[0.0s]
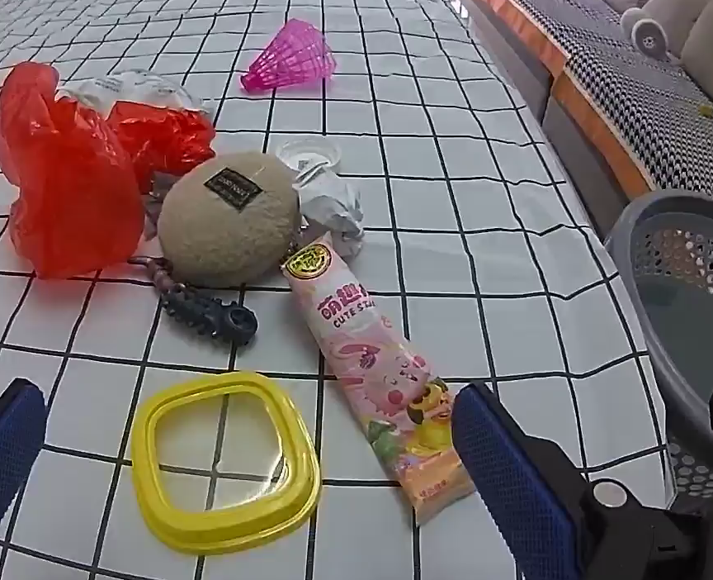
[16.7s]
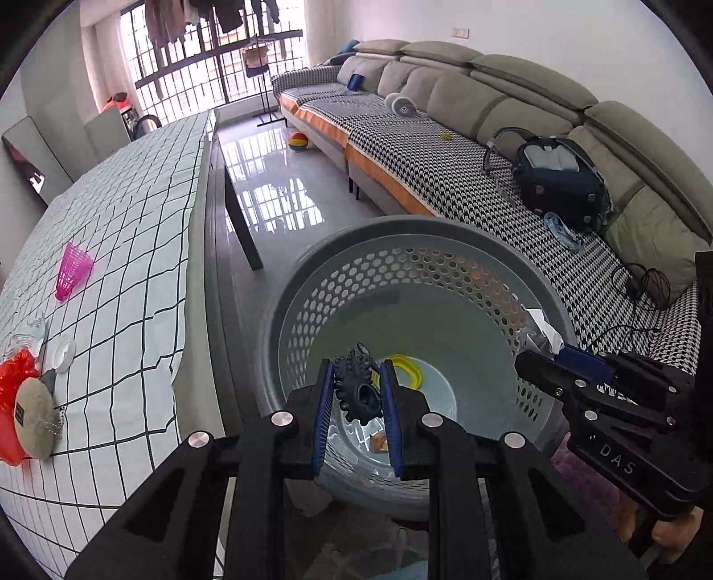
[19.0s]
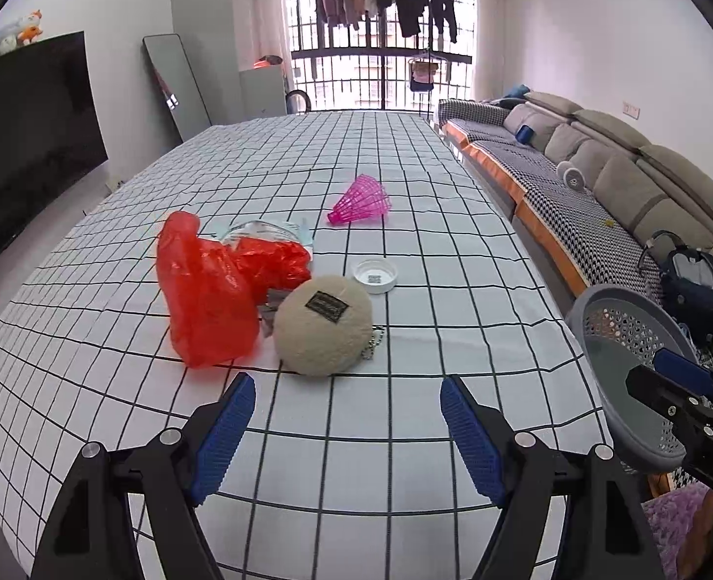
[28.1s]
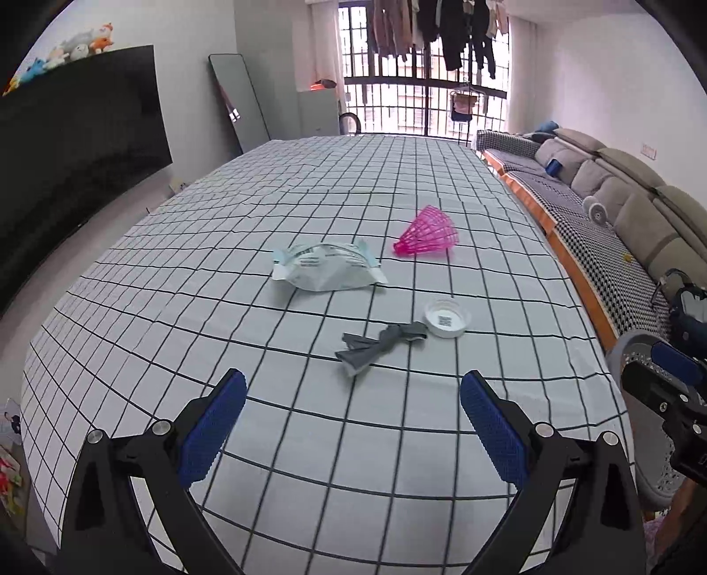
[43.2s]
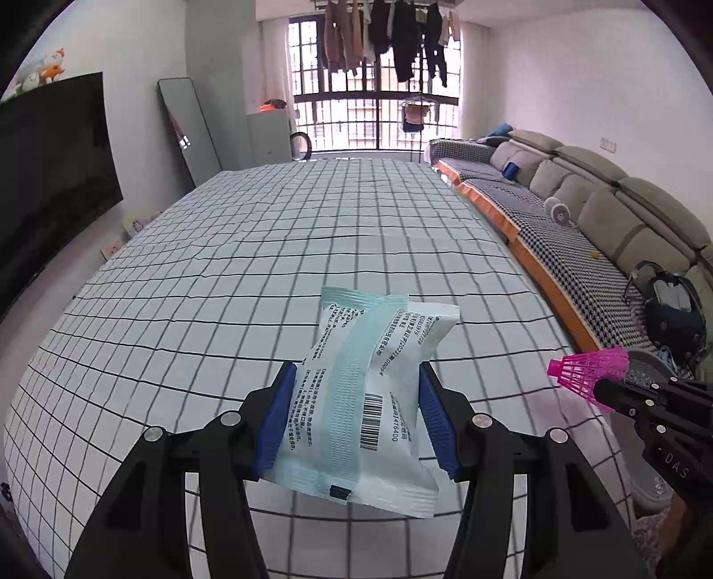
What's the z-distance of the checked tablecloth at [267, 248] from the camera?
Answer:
~0.410 m
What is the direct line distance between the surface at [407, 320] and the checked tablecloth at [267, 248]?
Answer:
~0.343 m
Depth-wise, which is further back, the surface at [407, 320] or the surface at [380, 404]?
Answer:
the surface at [407, 320]
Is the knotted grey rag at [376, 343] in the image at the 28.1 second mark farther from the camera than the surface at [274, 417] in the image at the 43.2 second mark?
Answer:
yes
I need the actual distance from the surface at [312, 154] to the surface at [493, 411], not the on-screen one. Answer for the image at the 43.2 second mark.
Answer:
~3.868 m
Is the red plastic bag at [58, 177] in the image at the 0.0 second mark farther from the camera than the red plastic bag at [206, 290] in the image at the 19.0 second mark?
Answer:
yes
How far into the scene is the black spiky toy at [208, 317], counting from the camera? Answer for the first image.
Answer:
~0.213 m
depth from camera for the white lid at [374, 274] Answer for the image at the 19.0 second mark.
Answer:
~0.278 m
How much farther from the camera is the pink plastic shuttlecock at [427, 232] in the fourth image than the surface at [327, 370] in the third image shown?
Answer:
0.095 m
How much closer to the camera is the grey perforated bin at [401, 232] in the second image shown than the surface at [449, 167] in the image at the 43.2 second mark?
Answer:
1.795 m
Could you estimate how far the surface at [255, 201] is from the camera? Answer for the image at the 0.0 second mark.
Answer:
~0.223 m
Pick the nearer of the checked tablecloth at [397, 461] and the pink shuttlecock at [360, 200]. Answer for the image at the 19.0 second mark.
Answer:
the checked tablecloth
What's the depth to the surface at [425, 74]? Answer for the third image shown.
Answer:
~2.601 m
